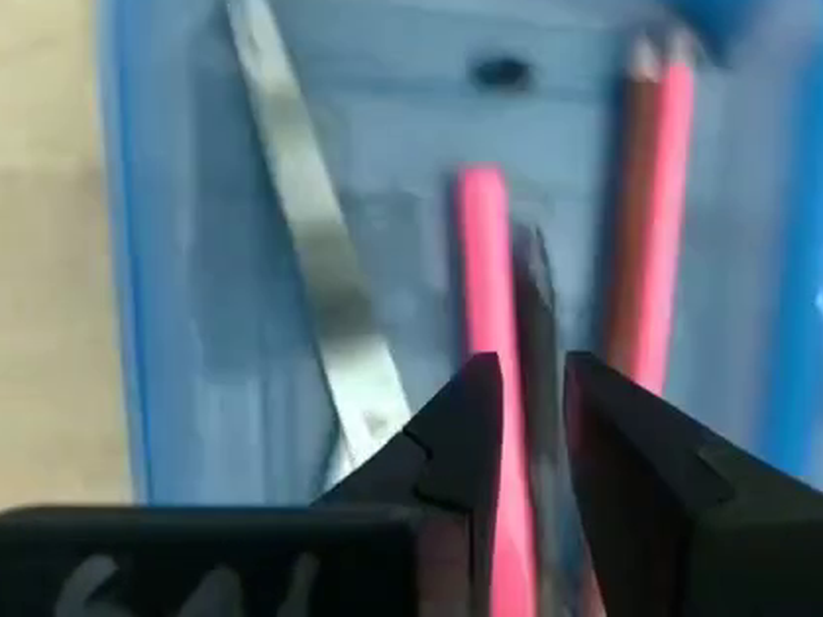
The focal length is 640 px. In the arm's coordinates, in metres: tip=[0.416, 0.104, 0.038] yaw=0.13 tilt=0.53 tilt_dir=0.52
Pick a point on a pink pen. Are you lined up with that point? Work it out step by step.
Pink pen: at (484, 234)
Spot straight below the gripper: (442, 327)
Offset right in the picture ≈ 0.008 m
Offset up in the picture ≈ 0.020 m
Picture right, in the arm's axes = (cos(yaw), sin(yaw)) = (cos(0.13), sin(0.13)) = (0.992, 0.130)
Picture up, in the arm's axes = (-sin(yaw), cos(yaw)) = (-0.130, 0.992)
Move = offset right · picture right + offset up · picture up = 0.008 · (0.992, 0.130) + 0.020 · (-0.130, 0.992) = (0.005, 0.021) m
Target = tip + move = (0.416, 0.104) + (0.005, 0.021) = (0.421, 0.125) m
Distance to move = √(0.005² + 0.021²) = 0.022 m
Lined up (within 0.02 m)? 0.022 ≥ 0.02, so no
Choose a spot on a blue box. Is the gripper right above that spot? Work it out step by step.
Blue box: at (162, 205)
Spot straight below the gripper: (442, 327)
Offset right in the picture ≈ -0.054 m
Offset up in the picture ≈ 0.028 m
Picture right, in the arm's axes = (cos(yaw), sin(yaw)) = (cos(0.13), sin(0.13)) = (0.992, 0.130)
Picture up, in the arm's axes = (-sin(yaw), cos(yaw)) = (-0.130, 0.992)
Move = offset right · picture right + offset up · picture up = -0.054 · (0.992, 0.130) + 0.028 · (-0.130, 0.992) = (-0.057, 0.021) m
Target = tip + move = (0.416, 0.104) + (-0.057, 0.021) = (0.359, 0.125) m
Distance to move = √((-0.057)² + 0.021²) = 0.061 m
Lined up (within 0.02 m)? 0.061 ≥ 0.02, so no
